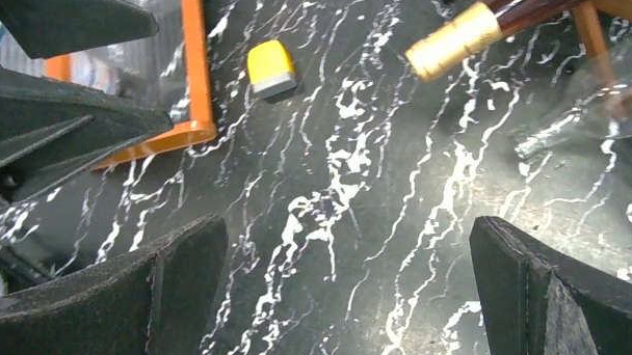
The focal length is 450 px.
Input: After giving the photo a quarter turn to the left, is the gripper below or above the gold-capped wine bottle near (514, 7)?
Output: below
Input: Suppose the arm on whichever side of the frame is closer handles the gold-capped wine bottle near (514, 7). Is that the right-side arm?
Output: yes
